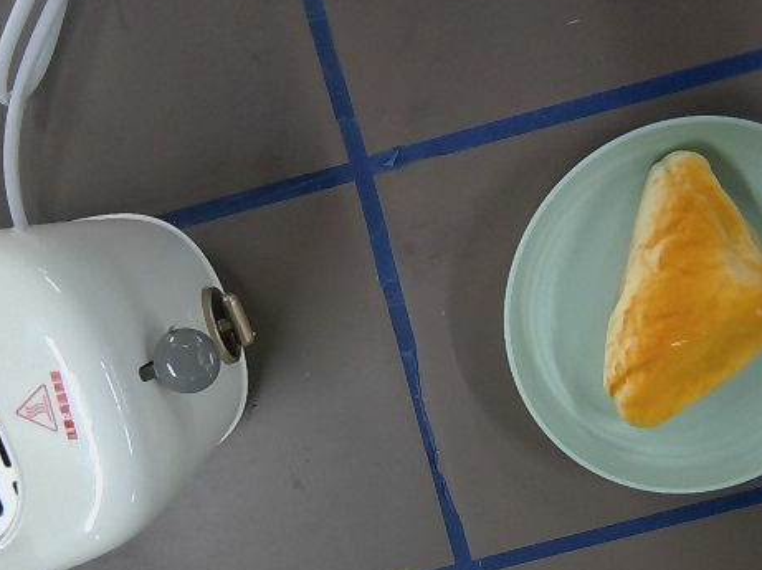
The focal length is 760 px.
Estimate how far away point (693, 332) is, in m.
0.378
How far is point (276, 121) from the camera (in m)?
0.397
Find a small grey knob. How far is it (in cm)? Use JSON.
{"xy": [184, 362], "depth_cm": 28.1}
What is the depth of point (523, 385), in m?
0.407
